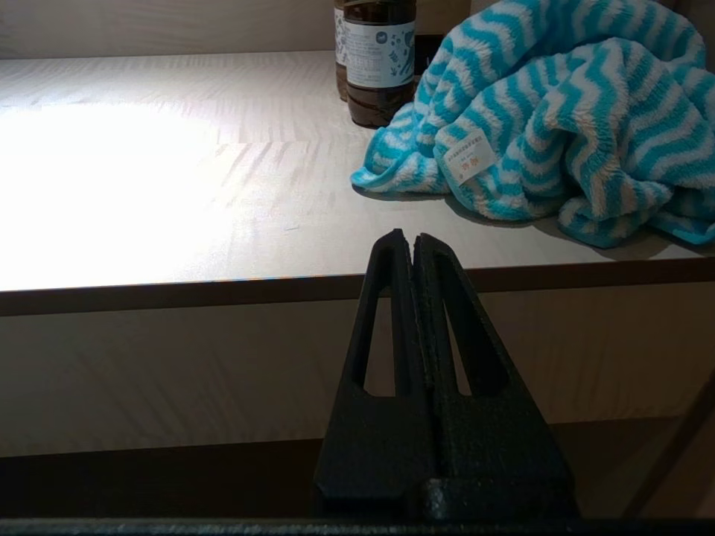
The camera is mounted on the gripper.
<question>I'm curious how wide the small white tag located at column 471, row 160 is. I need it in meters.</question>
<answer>0.03 meters, roughly.</answer>
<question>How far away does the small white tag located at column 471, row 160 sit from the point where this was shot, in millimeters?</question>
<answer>The camera is 310 millimeters from the small white tag located at column 471, row 160.</answer>
